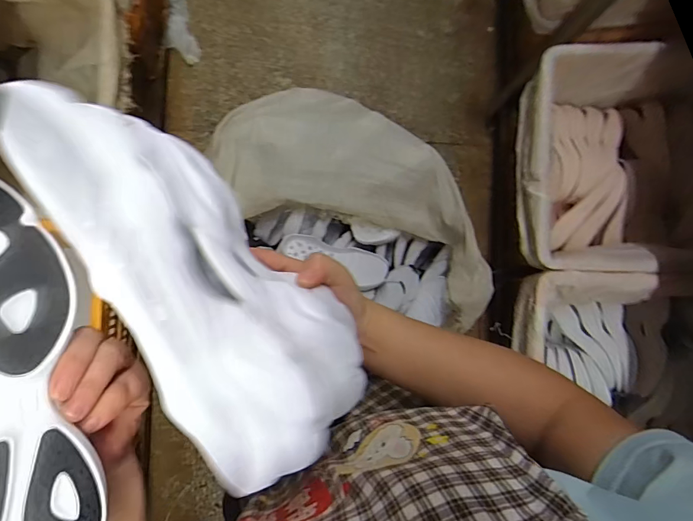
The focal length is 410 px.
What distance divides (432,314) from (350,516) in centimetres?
80.3

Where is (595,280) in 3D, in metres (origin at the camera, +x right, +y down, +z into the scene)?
(0.461, 0.037, 0.752)

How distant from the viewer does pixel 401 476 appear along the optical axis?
23.8 centimetres

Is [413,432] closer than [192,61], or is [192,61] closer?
[413,432]

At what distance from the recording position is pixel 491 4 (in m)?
1.318

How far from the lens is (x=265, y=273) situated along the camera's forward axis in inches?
12.22

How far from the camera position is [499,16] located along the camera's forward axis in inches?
53.21

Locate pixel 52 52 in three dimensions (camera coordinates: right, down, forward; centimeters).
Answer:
(-64.5, -45.6, 89.2)

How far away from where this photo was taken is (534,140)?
852 mm

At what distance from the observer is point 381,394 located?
44.8 centimetres

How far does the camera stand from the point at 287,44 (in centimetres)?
130.8

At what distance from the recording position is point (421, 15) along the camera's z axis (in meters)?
1.314

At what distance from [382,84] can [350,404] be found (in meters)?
1.272

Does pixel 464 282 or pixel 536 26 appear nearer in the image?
pixel 464 282

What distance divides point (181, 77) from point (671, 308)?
4.791 ft

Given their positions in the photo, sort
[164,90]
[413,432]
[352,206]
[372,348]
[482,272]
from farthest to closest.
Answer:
[164,90] → [352,206] → [482,272] → [372,348] → [413,432]

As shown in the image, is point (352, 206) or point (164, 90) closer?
point (352, 206)

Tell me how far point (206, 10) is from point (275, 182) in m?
0.730

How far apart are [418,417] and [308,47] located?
1.282 meters

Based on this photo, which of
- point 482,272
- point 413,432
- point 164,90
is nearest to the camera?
point 413,432

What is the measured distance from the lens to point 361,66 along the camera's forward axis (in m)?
1.289

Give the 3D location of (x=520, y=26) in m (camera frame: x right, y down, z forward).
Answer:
(0.502, -0.672, 1.170)

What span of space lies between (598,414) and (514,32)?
1.258m
